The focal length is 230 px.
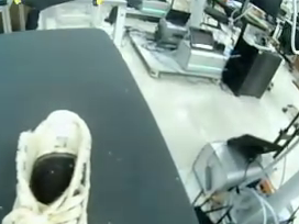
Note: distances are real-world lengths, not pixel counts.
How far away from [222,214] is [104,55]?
2.982 ft

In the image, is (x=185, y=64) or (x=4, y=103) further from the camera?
(x=185, y=64)

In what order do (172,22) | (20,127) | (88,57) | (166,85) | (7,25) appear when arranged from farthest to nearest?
(172,22), (166,85), (7,25), (88,57), (20,127)

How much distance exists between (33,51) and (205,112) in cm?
155.7

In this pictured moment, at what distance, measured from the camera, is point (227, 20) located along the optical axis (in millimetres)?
2335

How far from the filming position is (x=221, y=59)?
2.186 metres

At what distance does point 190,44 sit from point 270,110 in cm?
122.2

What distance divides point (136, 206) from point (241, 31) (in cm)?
226.0

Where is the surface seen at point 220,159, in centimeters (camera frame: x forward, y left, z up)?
(107.2, -34.9, -20.8)

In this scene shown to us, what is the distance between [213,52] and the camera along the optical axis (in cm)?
216.2

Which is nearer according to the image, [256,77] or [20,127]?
[20,127]

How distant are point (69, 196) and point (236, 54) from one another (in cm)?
227.7

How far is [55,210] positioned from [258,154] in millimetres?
1152

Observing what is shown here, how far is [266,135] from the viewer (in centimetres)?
200.6

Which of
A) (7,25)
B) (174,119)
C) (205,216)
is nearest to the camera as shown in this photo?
(205,216)

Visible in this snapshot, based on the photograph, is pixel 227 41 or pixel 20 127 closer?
pixel 20 127

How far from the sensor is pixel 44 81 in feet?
1.551

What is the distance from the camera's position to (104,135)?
1.315 feet

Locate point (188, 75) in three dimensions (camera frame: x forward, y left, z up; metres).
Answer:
(2.180, -0.380, 0.351)

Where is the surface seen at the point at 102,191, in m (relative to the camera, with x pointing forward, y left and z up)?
(0.318, 0.066, -0.115)

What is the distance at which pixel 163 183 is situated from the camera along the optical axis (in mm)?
365

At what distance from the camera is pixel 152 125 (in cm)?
45.9

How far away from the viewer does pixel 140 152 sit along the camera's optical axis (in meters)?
0.398
